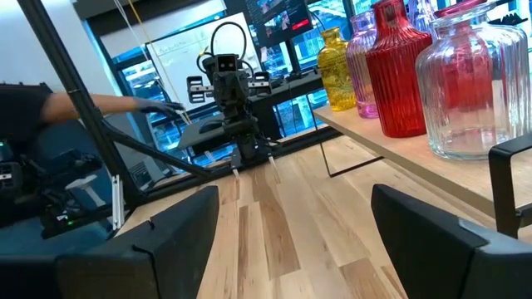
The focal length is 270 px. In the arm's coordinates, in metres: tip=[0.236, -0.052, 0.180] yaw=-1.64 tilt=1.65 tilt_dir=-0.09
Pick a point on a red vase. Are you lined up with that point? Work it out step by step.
Red vase: at (401, 41)
Where the gripper would land, going straight down: below the image
Offset right in the image: about 0.122 m
Offset up in the image: about 0.155 m
Image right, in the arm's axes = (cos(yaw), sin(yaw)) = (cos(-1.64), sin(-1.64)) = (-0.069, -0.998)
Image up, in the arm's axes = (-sin(yaw), cos(yaw)) = (0.998, -0.069)
Move = offset right * image right + offset up * image up = 0.122 * (-0.069, -0.998) + 0.155 * (0.998, -0.069) = (0.146, -0.132) m
Goal = tip + move = (0.236, -0.052) + (0.146, -0.132) = (0.382, -0.184) m
Length of the move = sqrt(0.146^2 + (-0.132)^2) = 0.197 m
Lined up (within 0.02 m)? 0.197 >= 0.02, so no
